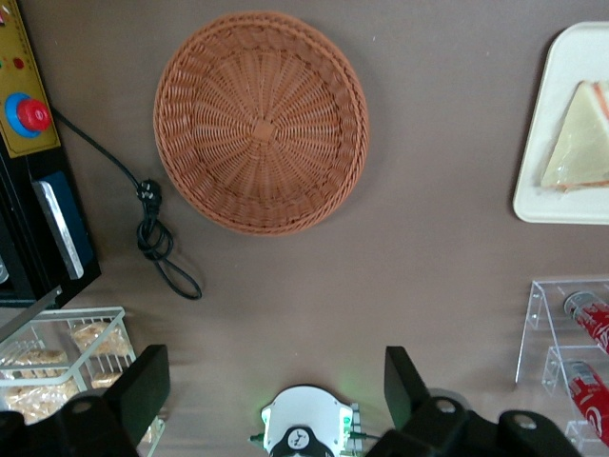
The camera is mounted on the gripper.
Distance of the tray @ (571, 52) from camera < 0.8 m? yes
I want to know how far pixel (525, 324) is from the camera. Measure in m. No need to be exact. I'd say 0.64 m.
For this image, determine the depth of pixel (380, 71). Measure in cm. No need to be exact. Roughly 50 cm.
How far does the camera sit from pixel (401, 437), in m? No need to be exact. 0.09 m.
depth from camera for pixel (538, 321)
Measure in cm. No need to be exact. Close to 64 cm.
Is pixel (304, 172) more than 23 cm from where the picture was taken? yes
